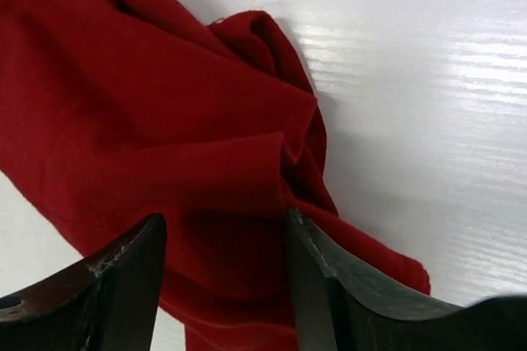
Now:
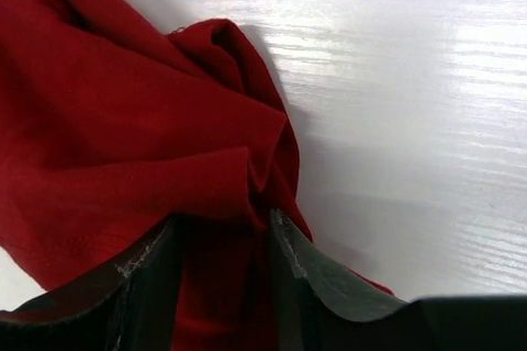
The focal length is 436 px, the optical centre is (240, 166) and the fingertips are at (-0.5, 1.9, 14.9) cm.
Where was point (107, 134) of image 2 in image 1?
[155, 113]
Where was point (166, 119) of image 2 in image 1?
[211, 99]
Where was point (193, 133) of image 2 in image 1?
[235, 112]
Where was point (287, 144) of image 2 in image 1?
[316, 127]
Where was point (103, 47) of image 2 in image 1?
[152, 34]
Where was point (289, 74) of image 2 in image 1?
[318, 62]
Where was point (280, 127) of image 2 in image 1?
[312, 109]
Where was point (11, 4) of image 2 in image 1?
out of view
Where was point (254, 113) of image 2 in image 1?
[289, 94]
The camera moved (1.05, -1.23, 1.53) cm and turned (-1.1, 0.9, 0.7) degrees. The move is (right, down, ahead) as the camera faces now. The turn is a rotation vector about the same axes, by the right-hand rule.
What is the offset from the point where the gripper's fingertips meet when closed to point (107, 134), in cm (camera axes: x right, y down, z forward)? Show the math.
In image 1: (155, 113)
Lens distortion: small
Corrected for the turn = (155, 113) rotated by (1.1, -0.9, -0.7) degrees = (147, 105)
Disparity in x = 147 - 107 = 40 px
Pixels from centre = 147 - 240 = -93 px
Depth = (focal length × move right - pixels from centre × move ahead) / disparity = (436 × 1.05 - (-93) × 1.53) / 40 = (457.8 - (-142.29)) / 40 = 600.09 / 40 = 15.0 cm
Right of the camera = (x - centre x) × depth / focal length = (107 - 240) × 15.0 / 436 = -4.6 cm
Down from the camera = (y - centre y) × depth / focal length = (134 - 166) × 15.0 / 436 = -1.1 cm
From the fingertips = (right, down, depth) - fingertips = (-4.6, -1.1, 15.0) - (-0.5, 1.9, 14.9) = (-4.1, -3.0, 0.1) cm
Between the fingers? no
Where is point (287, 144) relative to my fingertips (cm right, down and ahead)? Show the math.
In image 1: (316, 127)
Lens distortion: small
Corrected for the turn = (316, 127) rotated by (1.1, -0.9, -0.7) degrees = (309, 118)
Disparity in y = 118 - 144 = -26 px
Pixels from centre = 118 - 166 = -48 px
Depth = (focal length × move down - pixels from centre × move ahead) / disparity = (436 × (-1.23) - (-48) × 1.53) / (-26) = (-536.28 - (-73.44)) / (-26) = -462.84 / (-26) = 17.8 cm
Right of the camera = (x - centre x) × depth / focal length = (287 - 240) × 17.8 / 436 = 1.9 cm
Down from the camera = (y - centre y) × depth / focal length = (144 - 166) × 17.8 / 436 = -0.9 cm
From the fingertips = (right, down, depth) - fingertips = (1.9, -0.9, 17.8) - (-0.5, 1.9, 14.9) = (2.4, -2.8, 2.9) cm
Between the fingers? no
